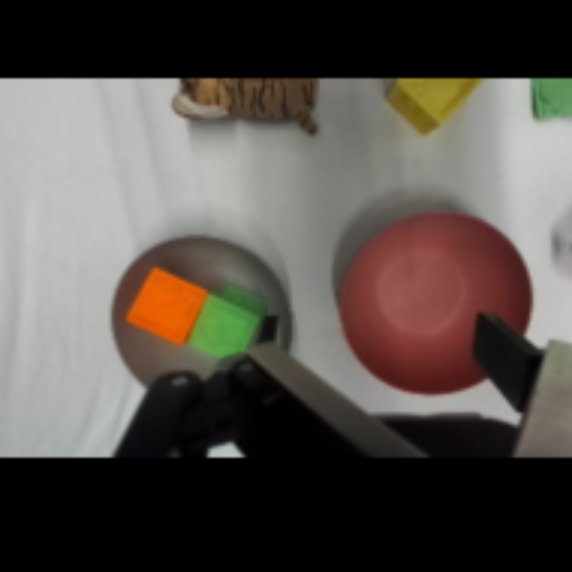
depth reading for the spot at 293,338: 414 mm
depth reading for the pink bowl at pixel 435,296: 385 mm
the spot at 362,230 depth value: 381 mm
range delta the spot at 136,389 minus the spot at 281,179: 68 mm
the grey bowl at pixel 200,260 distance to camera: 394 mm
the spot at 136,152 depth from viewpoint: 386 mm
